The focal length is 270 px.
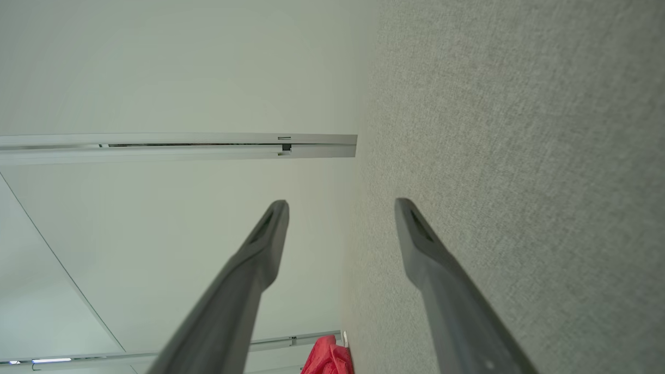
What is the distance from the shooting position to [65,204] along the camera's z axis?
0.716m

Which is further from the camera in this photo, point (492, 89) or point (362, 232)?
point (362, 232)

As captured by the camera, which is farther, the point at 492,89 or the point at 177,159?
the point at 177,159

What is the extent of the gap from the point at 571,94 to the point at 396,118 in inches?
6.24

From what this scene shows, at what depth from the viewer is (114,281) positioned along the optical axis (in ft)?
2.880

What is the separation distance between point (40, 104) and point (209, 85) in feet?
1.371

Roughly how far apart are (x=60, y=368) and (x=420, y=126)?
170.0cm

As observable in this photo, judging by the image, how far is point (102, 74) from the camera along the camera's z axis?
603mm

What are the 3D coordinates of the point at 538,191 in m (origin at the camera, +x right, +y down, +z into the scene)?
(0.094, 0.002, 0.120)

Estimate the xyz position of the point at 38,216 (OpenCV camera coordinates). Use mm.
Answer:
(-829, 83, 717)

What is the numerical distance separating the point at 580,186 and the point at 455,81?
0.314 ft

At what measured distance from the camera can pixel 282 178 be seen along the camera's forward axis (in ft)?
2.659

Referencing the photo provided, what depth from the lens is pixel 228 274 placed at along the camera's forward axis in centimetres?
7.5

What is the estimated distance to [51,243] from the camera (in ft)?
2.519

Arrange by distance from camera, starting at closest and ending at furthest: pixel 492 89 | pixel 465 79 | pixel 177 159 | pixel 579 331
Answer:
1. pixel 579 331
2. pixel 492 89
3. pixel 465 79
4. pixel 177 159

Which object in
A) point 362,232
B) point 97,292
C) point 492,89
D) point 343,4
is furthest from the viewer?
point 97,292

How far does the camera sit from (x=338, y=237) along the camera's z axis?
3.189ft

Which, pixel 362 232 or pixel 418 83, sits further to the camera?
pixel 362 232

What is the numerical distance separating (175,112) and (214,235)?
0.405 meters

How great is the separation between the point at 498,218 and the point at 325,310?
1199 mm

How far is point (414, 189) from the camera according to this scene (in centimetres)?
22.4

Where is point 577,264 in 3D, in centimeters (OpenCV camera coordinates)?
(10.0, 3.2, 10.6)

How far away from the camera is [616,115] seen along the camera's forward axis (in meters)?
0.089
